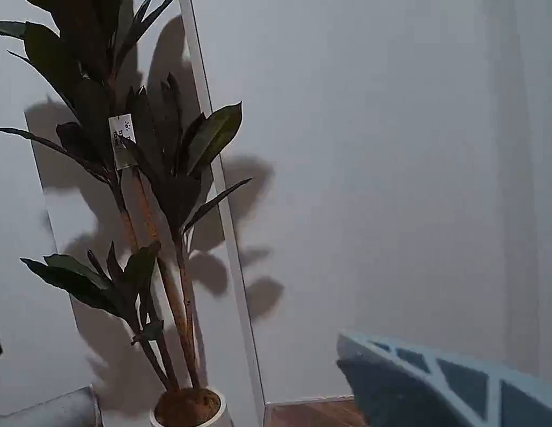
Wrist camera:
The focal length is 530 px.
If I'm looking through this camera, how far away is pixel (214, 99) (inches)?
about 60in

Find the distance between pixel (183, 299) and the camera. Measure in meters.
about 1.44m

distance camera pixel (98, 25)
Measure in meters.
about 1.06m

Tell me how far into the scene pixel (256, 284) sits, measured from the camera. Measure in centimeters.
about 167cm

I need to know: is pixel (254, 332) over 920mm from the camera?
yes

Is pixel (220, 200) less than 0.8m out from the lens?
no

